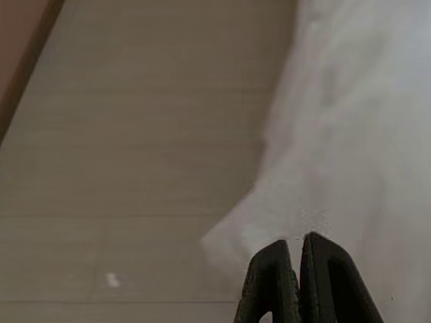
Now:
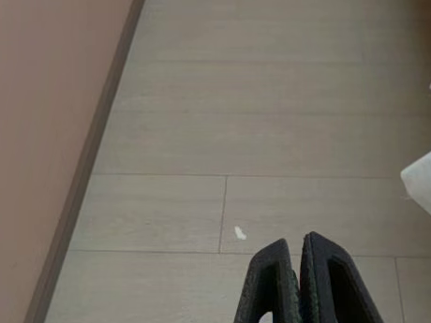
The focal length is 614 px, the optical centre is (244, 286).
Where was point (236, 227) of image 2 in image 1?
[110, 273]
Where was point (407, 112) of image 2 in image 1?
hidden
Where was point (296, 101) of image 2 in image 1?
[193, 132]
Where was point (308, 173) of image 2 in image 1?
[195, 210]
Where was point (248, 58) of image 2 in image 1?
[150, 86]
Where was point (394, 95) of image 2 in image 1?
hidden
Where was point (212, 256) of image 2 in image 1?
[82, 306]
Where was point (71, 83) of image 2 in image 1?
out of view
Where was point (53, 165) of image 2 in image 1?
out of view
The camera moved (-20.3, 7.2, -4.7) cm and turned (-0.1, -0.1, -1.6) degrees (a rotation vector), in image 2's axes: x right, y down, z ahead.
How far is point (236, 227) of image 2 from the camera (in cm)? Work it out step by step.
Match in image 1: (110, 273)
Lens distortion: small
Without the rotation = (110, 273) rotated by (0.1, 0.1, 1.6) degrees = (112, 268)
Shift in x = 112 − 236 = -124 px
Pixels from centre = 112 − 244 = -132 px
Depth = (focal length × move right − pixels from centre × move ahead) / shift = (614 × (-20.3) − (-132) × (-4.7)) / (-124) = (-12464.2 − 620.4) / (-124) = -13084.6 / (-124) = 105.5 cm
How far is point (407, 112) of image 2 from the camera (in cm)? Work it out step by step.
Match in image 1: hidden, so can't triangulate
Estimated depth ≈ 126.2 cm
